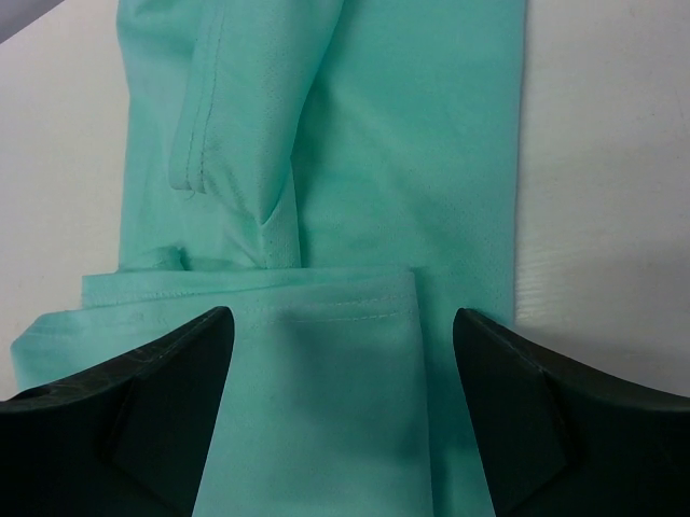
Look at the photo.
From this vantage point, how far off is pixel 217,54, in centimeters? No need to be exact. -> 18 centimetres
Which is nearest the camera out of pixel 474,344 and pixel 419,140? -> Pixel 474,344
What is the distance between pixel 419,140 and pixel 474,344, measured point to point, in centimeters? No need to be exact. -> 9 centimetres
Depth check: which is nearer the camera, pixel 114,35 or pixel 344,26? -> Pixel 344,26
